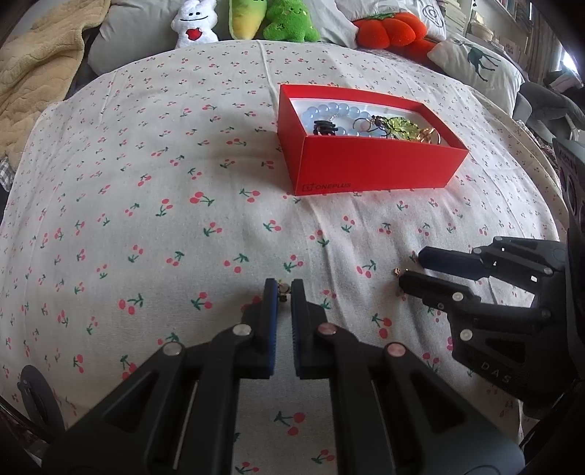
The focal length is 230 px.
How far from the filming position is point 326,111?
17.9 centimetres

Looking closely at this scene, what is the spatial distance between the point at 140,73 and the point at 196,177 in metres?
0.323

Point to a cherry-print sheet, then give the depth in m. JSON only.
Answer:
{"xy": [153, 153], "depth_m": 0.187}

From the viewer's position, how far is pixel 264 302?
9.6 cm

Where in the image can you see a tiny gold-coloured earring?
(282, 288)

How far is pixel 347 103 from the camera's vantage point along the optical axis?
0.191 meters

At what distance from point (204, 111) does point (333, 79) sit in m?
0.216

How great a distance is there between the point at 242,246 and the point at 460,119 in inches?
20.20

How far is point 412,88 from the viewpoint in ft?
1.126

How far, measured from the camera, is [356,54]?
35.4 centimetres

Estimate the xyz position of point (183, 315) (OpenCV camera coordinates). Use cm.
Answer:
(-5.6, 4.9, 11.2)

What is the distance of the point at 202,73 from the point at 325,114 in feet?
0.802

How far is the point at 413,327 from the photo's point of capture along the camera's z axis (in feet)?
0.381

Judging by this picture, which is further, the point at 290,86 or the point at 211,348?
the point at 290,86

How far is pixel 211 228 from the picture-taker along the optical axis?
0.142 metres

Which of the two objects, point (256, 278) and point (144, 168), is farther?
point (144, 168)

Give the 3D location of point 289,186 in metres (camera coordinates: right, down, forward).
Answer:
(0.005, -0.035, 0.175)

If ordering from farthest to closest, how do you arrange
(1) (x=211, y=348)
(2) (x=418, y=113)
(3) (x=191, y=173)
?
(2) (x=418, y=113)
(3) (x=191, y=173)
(1) (x=211, y=348)

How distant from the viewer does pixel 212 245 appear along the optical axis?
0.136 metres
